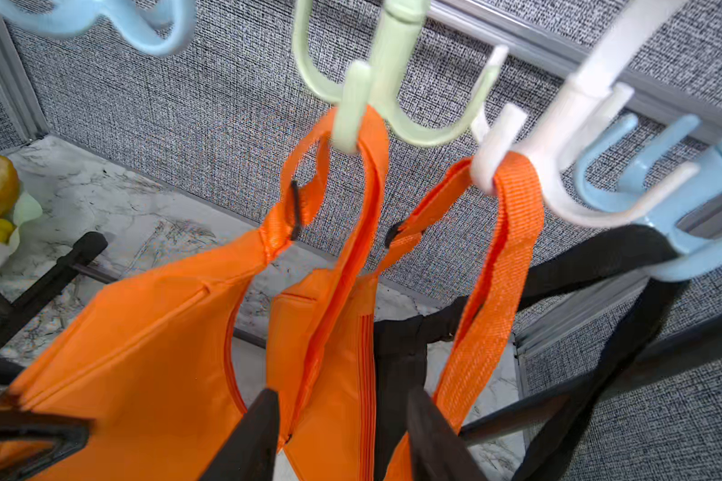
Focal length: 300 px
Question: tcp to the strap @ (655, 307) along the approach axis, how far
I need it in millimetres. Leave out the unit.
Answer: 43

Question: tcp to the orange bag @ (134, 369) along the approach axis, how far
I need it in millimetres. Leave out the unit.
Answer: 71

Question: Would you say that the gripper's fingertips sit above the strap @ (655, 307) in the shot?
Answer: no

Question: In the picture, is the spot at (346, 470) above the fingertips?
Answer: no

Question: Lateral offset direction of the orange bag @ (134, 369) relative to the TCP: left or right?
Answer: left

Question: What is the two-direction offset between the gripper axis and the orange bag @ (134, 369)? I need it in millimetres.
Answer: left 133 and down 67

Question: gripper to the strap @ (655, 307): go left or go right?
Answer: right

